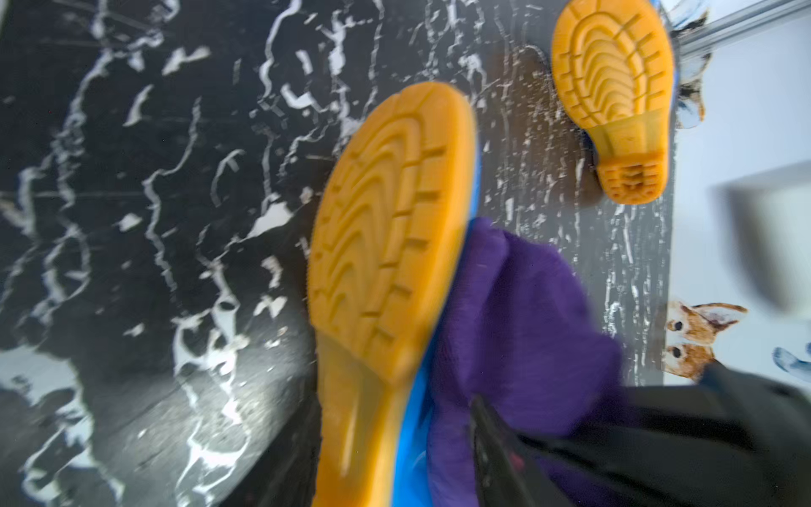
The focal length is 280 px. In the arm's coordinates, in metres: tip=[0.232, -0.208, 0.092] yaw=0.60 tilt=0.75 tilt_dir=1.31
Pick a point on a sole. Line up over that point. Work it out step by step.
Sole: pixel (612, 51)
Going straight down, the gripper lands at: (396, 408)
Offset right in the picture ≈ 0.249 m
Offset up in the picture ≈ 0.214 m
Picture right, in the arm's axes = (cos(yaw), sin(yaw)) = (cos(0.60), sin(0.60)) = (0.825, 0.565)
Picture up, in the arm's axes = (-sin(yaw), cos(yaw)) = (-0.565, 0.825)
Move = offset right × picture right + offset up × picture up = 0.249 × (0.825, 0.565) + 0.214 × (-0.565, 0.825) = (0.085, 0.317) m
Goal = tip + move = (0.232, -0.208) + (0.085, 0.317) = (0.317, 0.109) m
Length of the move = √(0.085² + 0.317²) = 0.328 m
Lined up before the move (within 0.02 m)? 0.328 ≥ 0.02, so no
